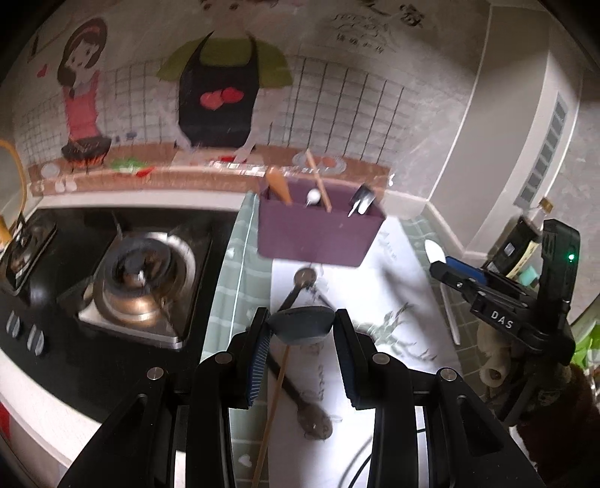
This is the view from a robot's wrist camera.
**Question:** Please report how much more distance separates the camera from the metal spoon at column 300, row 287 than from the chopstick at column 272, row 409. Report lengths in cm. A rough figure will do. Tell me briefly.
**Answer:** My estimate is 13 centimetres.

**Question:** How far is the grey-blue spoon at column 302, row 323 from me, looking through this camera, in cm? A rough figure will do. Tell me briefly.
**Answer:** Estimated at 11 centimetres.

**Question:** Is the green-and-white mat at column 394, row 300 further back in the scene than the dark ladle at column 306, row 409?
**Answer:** Yes

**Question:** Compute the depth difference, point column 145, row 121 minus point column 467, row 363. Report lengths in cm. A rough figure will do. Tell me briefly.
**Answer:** By about 7 centimetres.

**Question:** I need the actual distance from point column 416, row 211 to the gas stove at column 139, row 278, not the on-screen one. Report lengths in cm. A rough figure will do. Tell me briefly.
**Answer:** Roughly 61 centimetres.

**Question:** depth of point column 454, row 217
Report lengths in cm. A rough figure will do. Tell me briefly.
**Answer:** The depth is 45 centimetres.

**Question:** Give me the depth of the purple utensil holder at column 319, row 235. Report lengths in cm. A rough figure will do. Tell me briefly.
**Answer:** It's about 34 centimetres away.

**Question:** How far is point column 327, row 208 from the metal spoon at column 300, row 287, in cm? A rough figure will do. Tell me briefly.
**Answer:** It comes to 13 centimetres.

